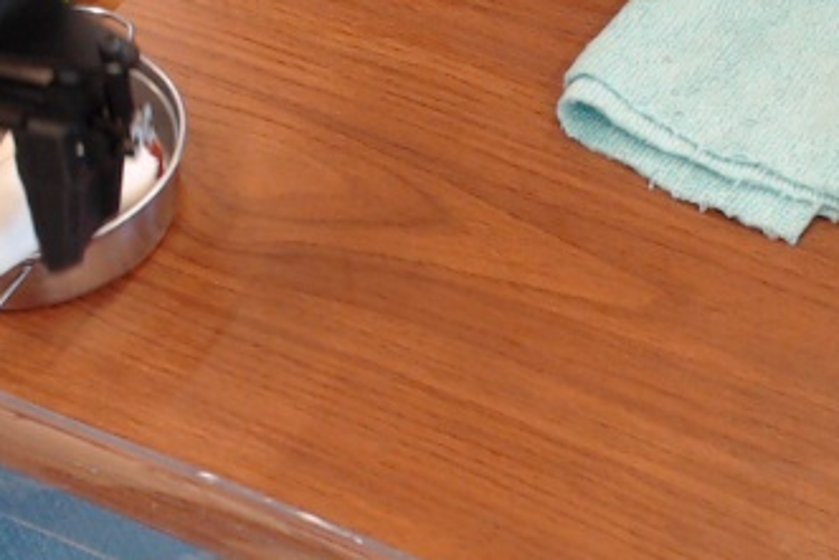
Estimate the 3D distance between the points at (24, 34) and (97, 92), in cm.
2.1
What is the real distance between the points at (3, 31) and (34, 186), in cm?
3.9
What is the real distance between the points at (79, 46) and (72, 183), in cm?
3.4
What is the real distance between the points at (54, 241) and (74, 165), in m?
0.03
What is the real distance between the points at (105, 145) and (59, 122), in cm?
1.4
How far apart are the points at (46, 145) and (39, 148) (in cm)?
0.3
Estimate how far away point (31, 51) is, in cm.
36.0
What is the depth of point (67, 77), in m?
0.37
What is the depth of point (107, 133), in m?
0.37
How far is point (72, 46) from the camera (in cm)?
36.2
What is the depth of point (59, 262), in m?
0.40
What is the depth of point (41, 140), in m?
0.36
